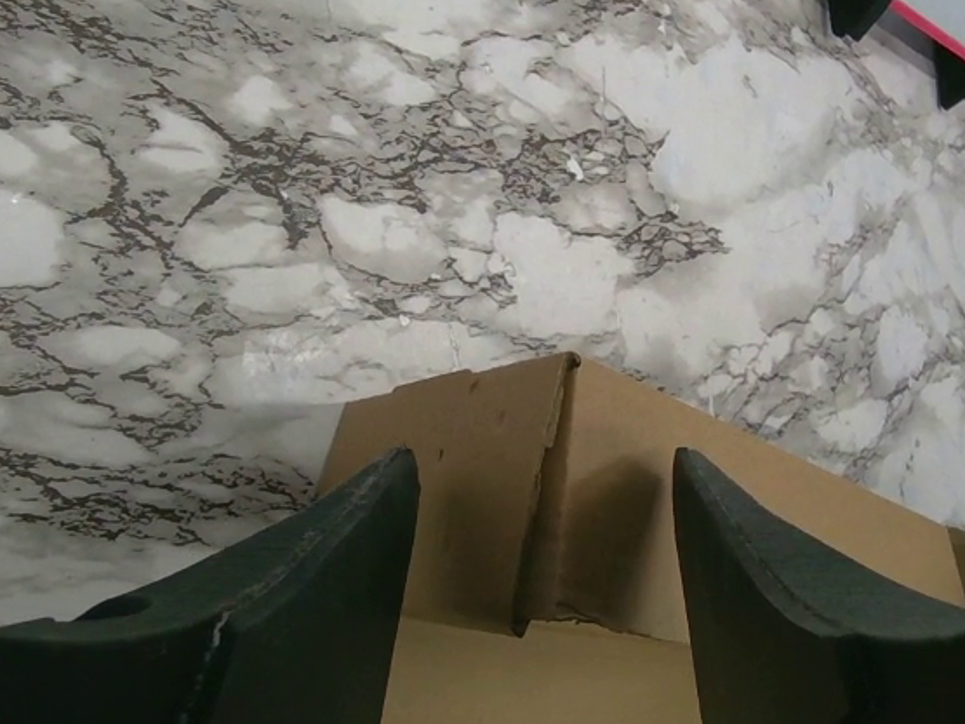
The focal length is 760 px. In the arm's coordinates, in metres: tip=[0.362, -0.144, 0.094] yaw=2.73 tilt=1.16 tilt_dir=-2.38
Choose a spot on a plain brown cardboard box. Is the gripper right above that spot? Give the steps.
Plain brown cardboard box: pixel (527, 695)
Where the gripper would land: (542, 464)
Gap right in the picture ≈ 0.063 m
Gap up in the picture ≈ -0.073 m
Picture right, in the arm's axes = (cos(yaw), sin(yaw)) = (cos(2.73), sin(2.73)) = (-0.916, 0.400)
Picture up, in the arm's axes = (-sin(yaw), cos(yaw)) = (-0.400, -0.916)
Move = gap right × picture right + gap up × picture up = 0.063 × (-0.916, 0.400) + (-0.073) × (-0.400, -0.916) = (-0.029, 0.092) m
Target = tip + move = (0.362, -0.144) + (-0.029, 0.092) = (0.333, -0.052) m
Distance to move = √((-0.029)² + 0.092²) = 0.096 m
Lined up (within 0.02 m)? 0.096 ≥ 0.02, so no
